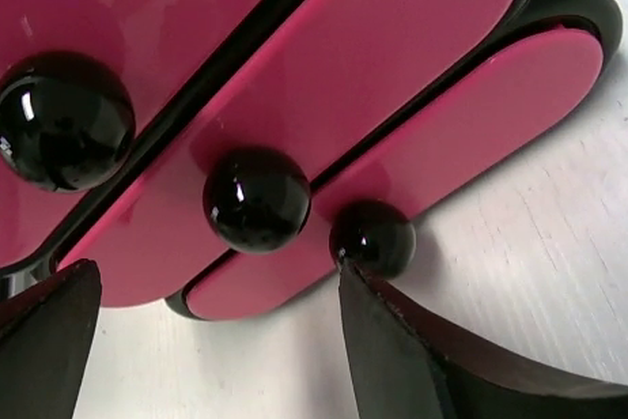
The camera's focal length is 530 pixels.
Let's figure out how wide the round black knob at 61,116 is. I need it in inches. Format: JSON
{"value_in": 1}

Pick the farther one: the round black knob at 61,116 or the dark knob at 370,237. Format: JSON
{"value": "dark knob"}

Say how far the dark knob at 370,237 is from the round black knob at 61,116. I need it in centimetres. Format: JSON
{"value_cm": 11}

